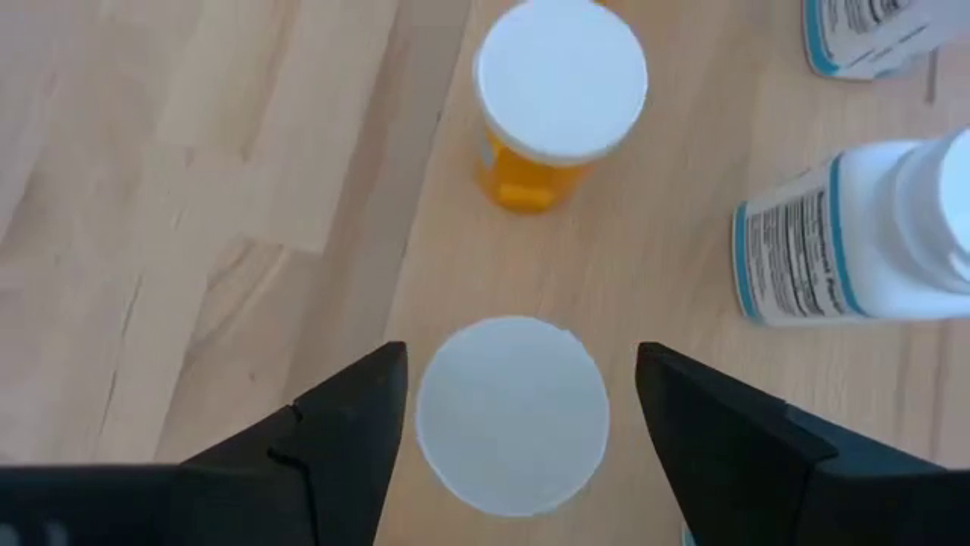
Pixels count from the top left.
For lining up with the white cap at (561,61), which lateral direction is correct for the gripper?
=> right
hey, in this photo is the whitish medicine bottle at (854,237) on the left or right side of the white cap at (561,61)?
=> right
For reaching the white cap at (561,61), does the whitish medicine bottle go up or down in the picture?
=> up
